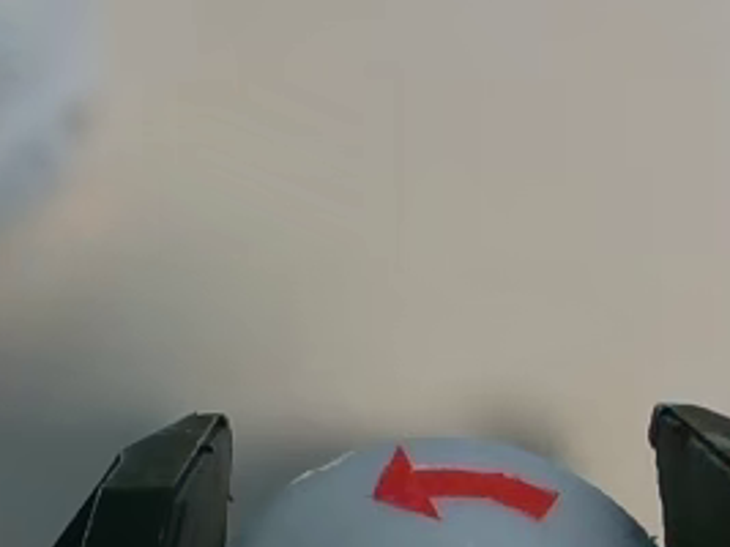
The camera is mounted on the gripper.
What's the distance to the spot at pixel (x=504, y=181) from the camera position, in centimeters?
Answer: Approximately 18.4 centimeters.
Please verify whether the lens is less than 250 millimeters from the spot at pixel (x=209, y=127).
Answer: yes
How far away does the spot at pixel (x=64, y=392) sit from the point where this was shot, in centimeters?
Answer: That's 15.5 centimeters.
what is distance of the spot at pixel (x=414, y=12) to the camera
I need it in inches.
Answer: Depth: 8.2 inches.
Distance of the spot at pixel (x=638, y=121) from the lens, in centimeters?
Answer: Around 19.3 centimeters.
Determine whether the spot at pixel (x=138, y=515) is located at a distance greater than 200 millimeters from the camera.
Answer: no
